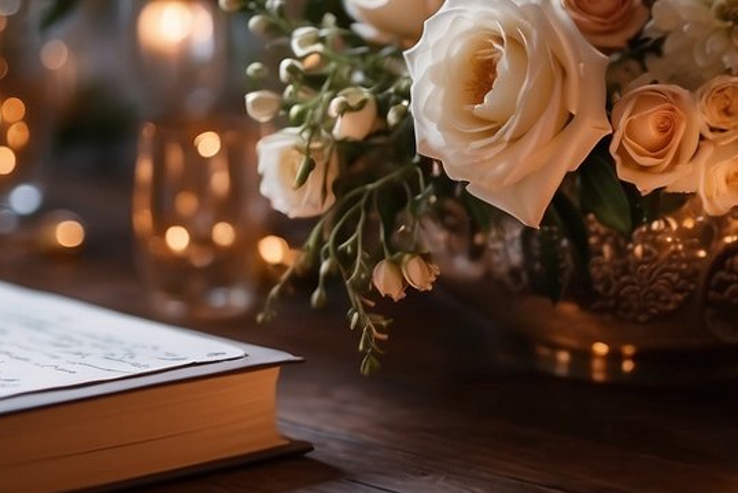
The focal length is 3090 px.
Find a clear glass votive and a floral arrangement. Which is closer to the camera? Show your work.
Clear glass votive: at (198, 216), depth ≈ 141.5 cm
Floral arrangement: at (637, 50), depth ≈ 123.1 cm
Comparison: 123.1 < 141.5
Answer: floral arrangement
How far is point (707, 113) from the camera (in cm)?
119.5
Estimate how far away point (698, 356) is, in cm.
129.1
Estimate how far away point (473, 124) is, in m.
1.180
